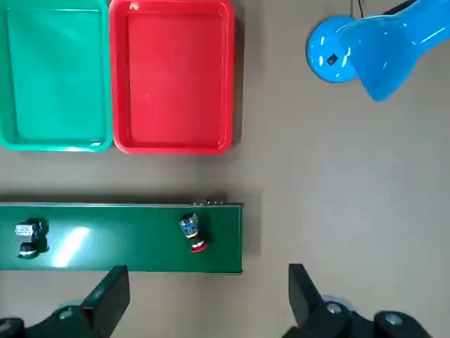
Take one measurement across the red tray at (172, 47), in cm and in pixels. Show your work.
Physical span ≈ 26.0 cm
Opposite edges: (112, 77), (233, 77)
Span in the image = 233 - 112 = 121 px
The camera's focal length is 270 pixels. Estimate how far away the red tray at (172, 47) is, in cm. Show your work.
Distance = focal length × physical span / span in the image = 270 × 26.0 / 121 = 58.0 cm
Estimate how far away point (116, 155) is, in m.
0.638
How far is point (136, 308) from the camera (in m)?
0.695
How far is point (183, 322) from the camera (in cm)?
70.0
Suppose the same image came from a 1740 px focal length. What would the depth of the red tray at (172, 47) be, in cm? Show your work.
Distance = focal length × physical span / span in the image = 1740 × 26.0 / 121 = 373.9 cm
